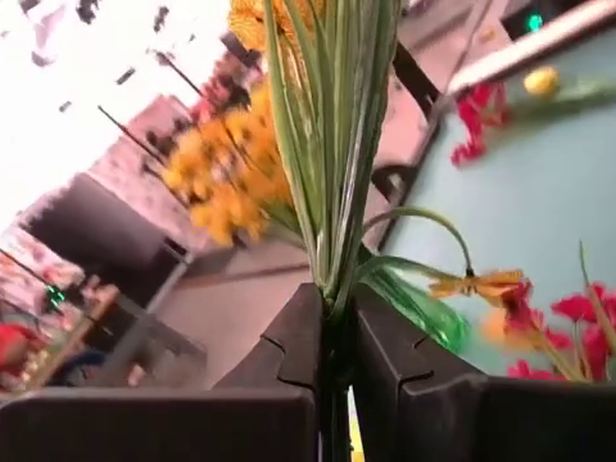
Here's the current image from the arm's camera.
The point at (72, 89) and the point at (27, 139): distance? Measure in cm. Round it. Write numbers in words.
sixty centimetres

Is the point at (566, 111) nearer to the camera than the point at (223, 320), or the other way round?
the point at (566, 111)

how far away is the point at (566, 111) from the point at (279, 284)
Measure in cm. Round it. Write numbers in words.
two hundred sixty-one centimetres

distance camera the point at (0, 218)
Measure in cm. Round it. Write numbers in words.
three hundred fifty centimetres

